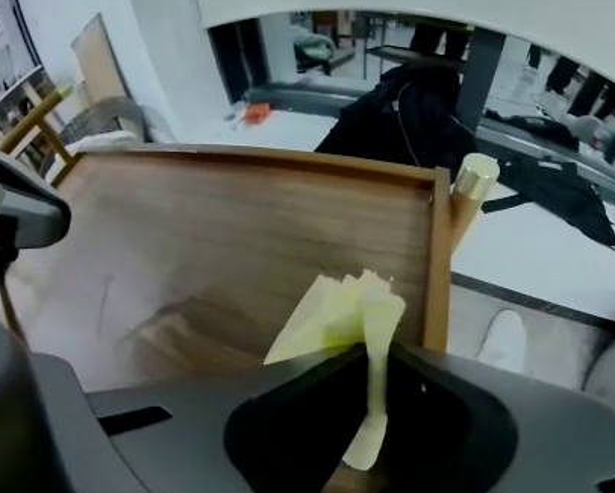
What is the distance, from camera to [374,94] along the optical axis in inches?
20.16

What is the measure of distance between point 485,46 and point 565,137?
1.871ft

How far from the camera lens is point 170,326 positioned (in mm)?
146

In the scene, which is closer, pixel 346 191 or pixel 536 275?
pixel 346 191

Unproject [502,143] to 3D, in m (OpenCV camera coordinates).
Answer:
(0.552, -0.309, 0.469)

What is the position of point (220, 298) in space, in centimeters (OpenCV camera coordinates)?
(-5.6, 3.3, 14.9)

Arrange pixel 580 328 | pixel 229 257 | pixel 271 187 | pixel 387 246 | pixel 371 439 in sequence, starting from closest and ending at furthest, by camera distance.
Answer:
pixel 371 439
pixel 387 246
pixel 229 257
pixel 271 187
pixel 580 328

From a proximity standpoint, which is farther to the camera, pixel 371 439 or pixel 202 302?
pixel 202 302

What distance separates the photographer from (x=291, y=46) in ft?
3.224

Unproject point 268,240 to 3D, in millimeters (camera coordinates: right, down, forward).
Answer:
(-27, -4, 165)

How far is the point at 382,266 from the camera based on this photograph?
139 millimetres

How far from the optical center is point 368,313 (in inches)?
4.12

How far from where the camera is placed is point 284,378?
0.073 metres

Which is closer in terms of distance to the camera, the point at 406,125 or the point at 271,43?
the point at 406,125

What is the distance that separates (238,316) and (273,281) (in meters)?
0.031

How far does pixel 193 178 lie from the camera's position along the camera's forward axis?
0.728ft

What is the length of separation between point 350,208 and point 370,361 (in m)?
0.104

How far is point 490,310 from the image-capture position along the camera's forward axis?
0.603m

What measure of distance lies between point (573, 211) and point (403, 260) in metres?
0.630

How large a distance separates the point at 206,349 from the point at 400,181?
0.175 meters

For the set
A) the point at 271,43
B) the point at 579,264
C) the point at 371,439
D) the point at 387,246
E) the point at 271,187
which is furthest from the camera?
the point at 271,43

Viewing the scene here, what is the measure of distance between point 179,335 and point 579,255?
0.743 m

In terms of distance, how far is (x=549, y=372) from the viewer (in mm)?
435
